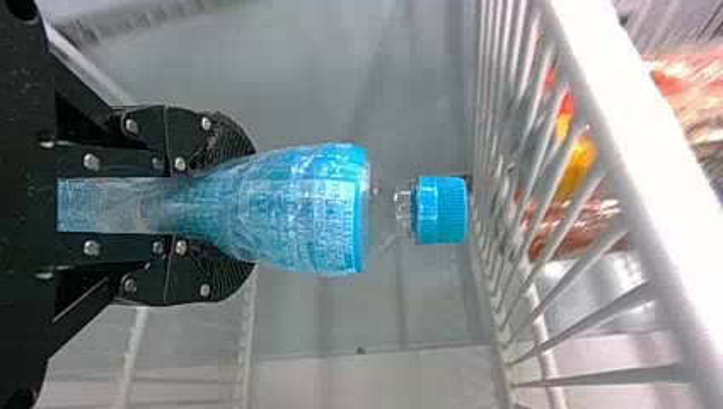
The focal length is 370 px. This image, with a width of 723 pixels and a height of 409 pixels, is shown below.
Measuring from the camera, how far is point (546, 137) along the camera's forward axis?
14.2cm

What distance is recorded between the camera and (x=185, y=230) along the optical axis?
0.15 metres

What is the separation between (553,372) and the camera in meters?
0.20

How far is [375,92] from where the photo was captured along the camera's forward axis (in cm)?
32.3

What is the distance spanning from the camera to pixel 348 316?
446 mm

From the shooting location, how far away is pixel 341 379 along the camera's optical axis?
397mm

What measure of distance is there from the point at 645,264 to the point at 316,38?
0.26 m

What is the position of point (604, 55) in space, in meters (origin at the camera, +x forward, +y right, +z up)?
(0.089, 0.058, 0.036)

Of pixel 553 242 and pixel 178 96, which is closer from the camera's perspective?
pixel 553 242

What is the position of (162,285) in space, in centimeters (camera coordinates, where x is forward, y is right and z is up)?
(13.1, -7.3, -3.0)

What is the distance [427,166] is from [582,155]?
0.874 ft

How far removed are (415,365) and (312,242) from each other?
0.31m

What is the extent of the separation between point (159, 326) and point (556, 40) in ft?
1.20

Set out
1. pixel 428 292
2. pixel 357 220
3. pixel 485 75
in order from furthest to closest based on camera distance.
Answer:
pixel 428 292
pixel 485 75
pixel 357 220

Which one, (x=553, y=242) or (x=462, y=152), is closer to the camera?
(x=553, y=242)

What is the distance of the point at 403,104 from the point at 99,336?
29.6 centimetres

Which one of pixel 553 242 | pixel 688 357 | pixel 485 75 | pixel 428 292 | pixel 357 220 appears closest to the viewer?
pixel 688 357

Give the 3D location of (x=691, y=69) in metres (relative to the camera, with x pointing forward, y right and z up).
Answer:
(0.152, 0.134, 0.055)

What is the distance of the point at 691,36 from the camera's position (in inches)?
11.24

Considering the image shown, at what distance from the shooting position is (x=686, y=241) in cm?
6.7

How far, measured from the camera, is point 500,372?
1.202 feet

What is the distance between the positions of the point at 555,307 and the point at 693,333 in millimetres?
380

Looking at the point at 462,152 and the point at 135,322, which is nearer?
the point at 135,322
